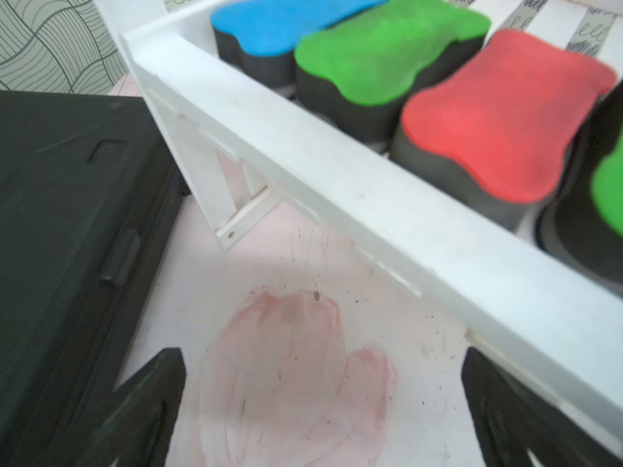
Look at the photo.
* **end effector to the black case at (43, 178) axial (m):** 0.096
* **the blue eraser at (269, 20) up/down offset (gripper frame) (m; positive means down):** -0.093
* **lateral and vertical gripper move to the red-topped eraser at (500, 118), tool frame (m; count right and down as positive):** (0.048, -0.070)
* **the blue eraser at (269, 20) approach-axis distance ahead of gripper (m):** 0.064
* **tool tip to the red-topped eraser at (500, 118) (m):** 0.086
